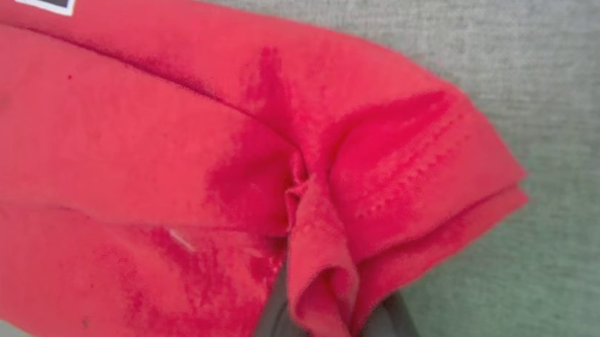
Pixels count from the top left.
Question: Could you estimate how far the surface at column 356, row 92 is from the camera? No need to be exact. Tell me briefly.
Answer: Depth: 9 cm.

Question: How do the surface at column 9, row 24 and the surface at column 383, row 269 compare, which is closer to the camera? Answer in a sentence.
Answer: The surface at column 383, row 269 is in front.

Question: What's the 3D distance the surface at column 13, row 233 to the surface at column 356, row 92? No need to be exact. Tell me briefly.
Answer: Around 15 cm, point to point.

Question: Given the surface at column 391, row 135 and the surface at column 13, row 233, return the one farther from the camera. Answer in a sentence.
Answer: The surface at column 13, row 233 is the farther one.

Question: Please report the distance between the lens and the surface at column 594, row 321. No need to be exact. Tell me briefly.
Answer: 8 cm from the camera.

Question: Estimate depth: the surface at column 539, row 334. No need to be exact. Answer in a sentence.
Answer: The camera is 8 cm from the surface at column 539, row 334.

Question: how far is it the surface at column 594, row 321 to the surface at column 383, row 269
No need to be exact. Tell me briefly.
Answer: Roughly 5 cm in a straight line.

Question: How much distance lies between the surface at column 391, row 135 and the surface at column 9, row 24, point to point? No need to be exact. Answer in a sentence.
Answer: It's about 15 cm.

